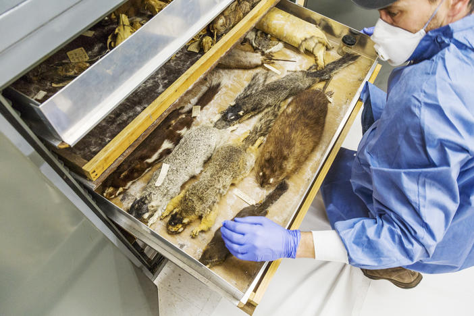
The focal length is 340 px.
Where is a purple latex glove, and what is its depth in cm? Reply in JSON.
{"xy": [259, 239], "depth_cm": 75.5}
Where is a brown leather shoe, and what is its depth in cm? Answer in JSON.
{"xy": [396, 276], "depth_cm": 104.9}
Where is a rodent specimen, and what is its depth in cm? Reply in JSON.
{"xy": [276, 91], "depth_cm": 104.2}
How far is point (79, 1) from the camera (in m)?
0.482
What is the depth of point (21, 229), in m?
0.493
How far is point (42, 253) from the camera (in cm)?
54.1
